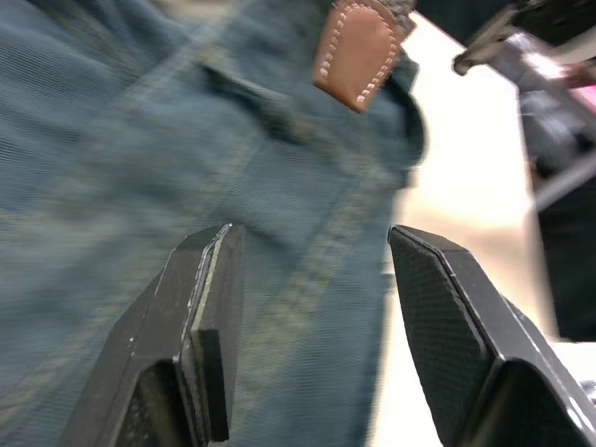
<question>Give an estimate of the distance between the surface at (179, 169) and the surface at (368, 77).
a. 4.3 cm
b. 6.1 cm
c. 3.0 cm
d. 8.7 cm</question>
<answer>d. 8.7 cm</answer>
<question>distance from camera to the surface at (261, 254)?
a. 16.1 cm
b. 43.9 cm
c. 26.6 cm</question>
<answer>a. 16.1 cm</answer>
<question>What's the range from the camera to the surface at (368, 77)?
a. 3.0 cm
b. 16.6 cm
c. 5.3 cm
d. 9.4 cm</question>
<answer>b. 16.6 cm</answer>
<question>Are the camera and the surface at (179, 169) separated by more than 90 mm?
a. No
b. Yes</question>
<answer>b. Yes</answer>
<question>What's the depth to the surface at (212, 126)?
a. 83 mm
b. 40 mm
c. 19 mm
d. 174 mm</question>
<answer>d. 174 mm</answer>
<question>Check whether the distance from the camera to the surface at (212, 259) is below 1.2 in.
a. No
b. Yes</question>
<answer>a. No</answer>
